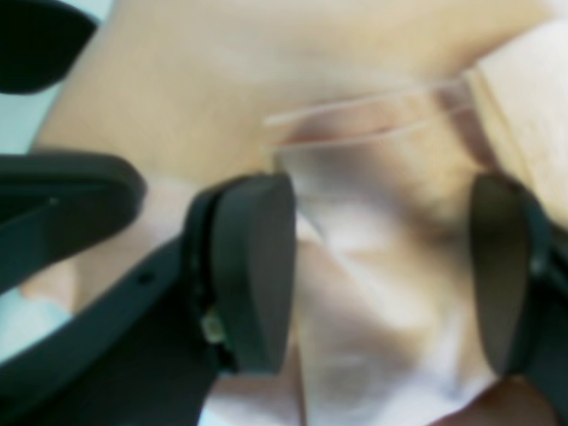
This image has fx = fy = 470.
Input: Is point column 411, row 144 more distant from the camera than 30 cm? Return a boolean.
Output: false
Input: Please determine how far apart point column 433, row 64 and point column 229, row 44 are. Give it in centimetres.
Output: 6.8 cm
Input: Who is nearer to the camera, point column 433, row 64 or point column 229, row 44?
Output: point column 433, row 64
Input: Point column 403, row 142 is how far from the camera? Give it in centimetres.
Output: 11.6 cm
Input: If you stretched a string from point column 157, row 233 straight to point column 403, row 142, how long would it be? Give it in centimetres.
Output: 9.3 cm
